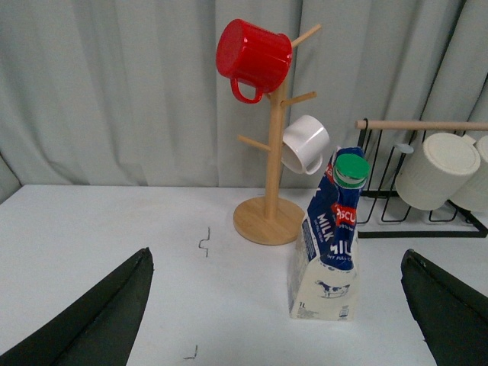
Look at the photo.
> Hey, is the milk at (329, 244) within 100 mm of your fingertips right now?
No
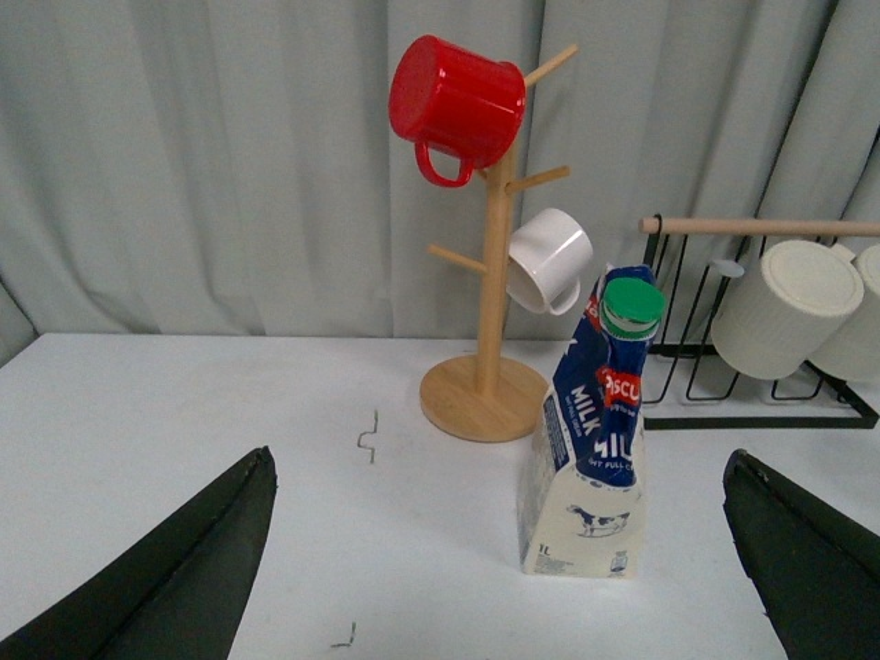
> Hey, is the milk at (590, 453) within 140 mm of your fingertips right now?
No
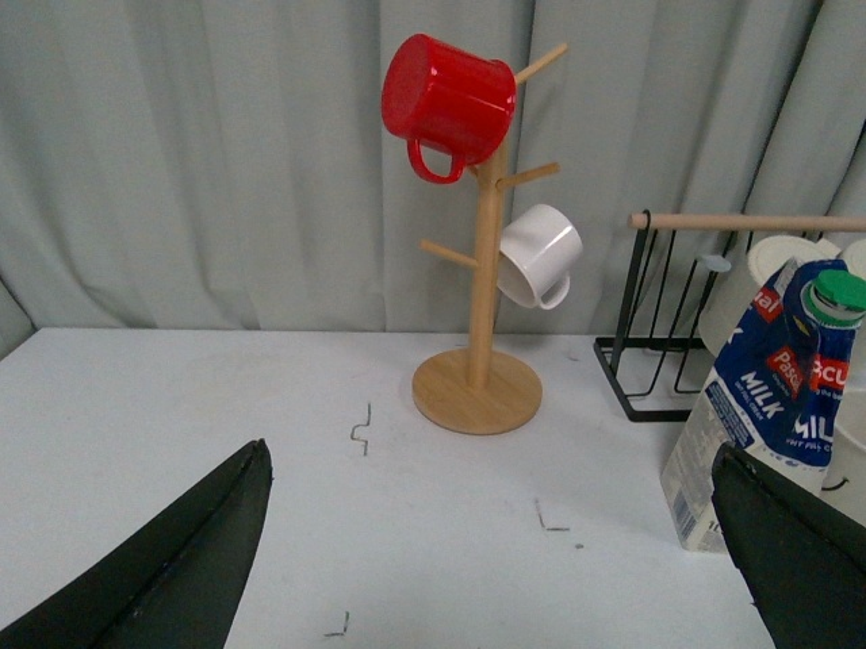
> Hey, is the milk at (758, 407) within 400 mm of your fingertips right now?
Yes
